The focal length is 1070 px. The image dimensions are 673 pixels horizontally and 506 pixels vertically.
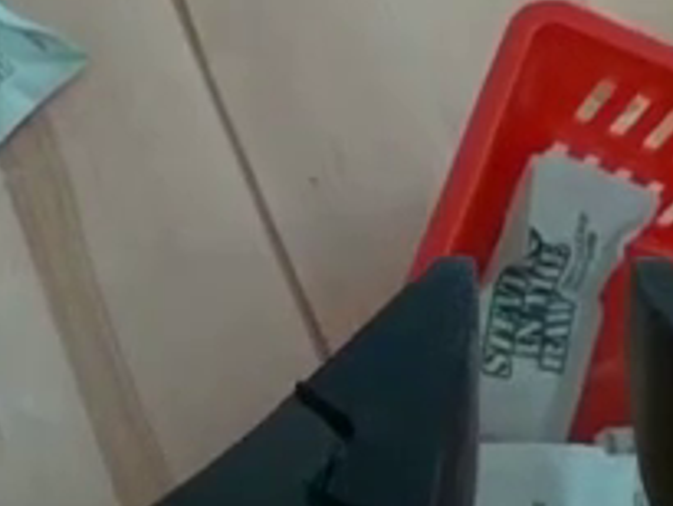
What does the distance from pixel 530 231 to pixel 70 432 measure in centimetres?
9.2

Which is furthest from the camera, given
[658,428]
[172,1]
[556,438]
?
[172,1]

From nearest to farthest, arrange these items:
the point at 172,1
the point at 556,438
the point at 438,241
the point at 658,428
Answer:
1. the point at 658,428
2. the point at 438,241
3. the point at 556,438
4. the point at 172,1

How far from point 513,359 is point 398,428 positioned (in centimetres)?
13.7

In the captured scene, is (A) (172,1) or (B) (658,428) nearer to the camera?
(B) (658,428)

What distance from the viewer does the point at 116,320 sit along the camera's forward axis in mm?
212

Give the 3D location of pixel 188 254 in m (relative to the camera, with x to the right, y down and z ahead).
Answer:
(-0.028, 0.000, 0.216)

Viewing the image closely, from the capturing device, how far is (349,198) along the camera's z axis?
220 mm

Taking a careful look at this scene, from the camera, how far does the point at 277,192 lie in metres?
0.220

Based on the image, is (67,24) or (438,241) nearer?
(438,241)

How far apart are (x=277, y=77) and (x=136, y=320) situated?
56mm

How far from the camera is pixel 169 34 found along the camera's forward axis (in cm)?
22.5

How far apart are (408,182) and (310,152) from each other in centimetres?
2.1

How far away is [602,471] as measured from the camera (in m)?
0.198

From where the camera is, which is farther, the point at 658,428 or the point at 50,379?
the point at 50,379

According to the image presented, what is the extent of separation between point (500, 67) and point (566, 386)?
70 mm

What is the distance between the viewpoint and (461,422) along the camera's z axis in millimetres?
75

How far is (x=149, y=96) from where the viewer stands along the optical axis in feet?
0.726

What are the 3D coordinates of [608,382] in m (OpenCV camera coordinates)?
(0.055, 0.026, 0.214)

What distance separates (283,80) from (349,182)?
26 mm

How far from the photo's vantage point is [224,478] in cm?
6.6

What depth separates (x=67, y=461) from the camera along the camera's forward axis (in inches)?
8.13

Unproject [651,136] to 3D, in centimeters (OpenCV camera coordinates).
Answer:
(5.7, -2.1, 18.9)
